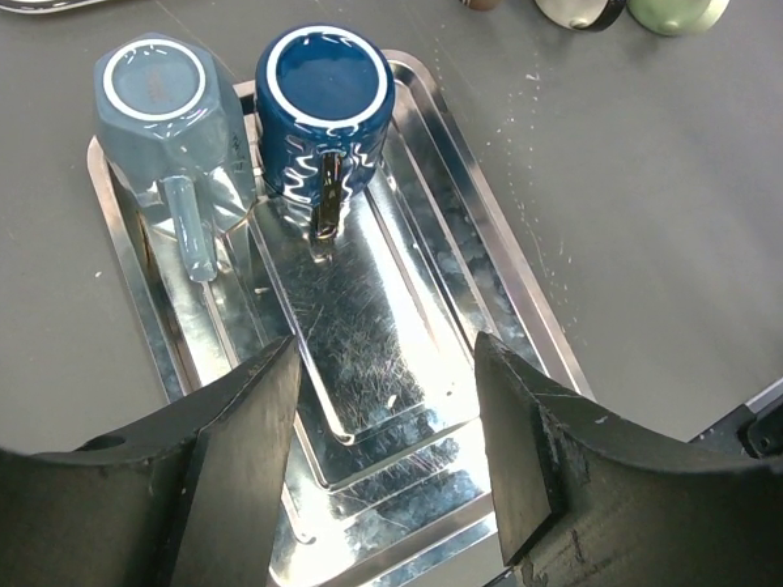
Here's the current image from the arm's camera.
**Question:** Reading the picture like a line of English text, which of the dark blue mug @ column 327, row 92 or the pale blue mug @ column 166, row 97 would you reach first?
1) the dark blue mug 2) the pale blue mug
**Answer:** 2

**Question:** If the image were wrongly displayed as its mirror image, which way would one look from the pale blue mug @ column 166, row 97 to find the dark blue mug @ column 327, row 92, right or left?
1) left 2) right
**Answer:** 1

